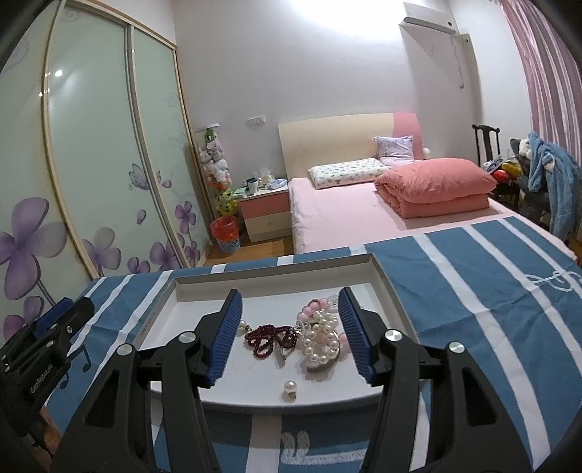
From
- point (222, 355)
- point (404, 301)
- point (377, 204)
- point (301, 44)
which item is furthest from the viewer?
point (301, 44)

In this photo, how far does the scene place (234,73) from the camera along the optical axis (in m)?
1.742

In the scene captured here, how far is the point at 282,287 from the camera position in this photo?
32.5cm

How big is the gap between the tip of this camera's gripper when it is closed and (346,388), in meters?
0.126

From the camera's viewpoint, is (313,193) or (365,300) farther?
(313,193)

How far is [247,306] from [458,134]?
117.43 inches

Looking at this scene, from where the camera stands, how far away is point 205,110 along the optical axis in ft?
6.210

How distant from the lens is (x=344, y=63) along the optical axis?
5.603ft

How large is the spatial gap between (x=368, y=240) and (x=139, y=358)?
1028 millimetres

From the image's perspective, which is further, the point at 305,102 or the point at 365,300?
the point at 305,102

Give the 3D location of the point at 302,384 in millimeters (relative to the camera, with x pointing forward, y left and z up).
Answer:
(187, -11, -146)

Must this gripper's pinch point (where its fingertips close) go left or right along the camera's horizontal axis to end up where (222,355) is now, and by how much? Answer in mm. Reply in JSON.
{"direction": "left", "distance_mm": 28}

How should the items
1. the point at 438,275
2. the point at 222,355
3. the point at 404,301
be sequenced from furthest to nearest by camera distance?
the point at 438,275, the point at 404,301, the point at 222,355

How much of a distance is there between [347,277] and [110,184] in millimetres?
1295

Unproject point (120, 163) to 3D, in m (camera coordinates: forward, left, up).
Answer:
(1.010, 1.025, 0.436)

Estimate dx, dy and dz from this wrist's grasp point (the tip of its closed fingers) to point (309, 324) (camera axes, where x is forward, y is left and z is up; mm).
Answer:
(110, -20, -63)

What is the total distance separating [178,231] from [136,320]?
145.4 centimetres

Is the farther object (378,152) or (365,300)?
(378,152)

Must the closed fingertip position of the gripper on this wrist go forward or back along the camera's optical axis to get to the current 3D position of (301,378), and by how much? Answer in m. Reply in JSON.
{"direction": "forward", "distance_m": 0.064}

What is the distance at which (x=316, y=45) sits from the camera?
1624mm

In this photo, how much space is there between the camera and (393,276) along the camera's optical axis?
12.05 inches

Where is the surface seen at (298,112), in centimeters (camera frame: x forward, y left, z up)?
(194.6, -6.8, 119.5)

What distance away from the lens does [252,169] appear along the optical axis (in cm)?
217.5

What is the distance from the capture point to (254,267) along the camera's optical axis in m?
0.394

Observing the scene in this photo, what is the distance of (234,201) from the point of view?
6.765ft

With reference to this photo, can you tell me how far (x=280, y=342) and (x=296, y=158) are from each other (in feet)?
6.666

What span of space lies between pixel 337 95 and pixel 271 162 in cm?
96.0
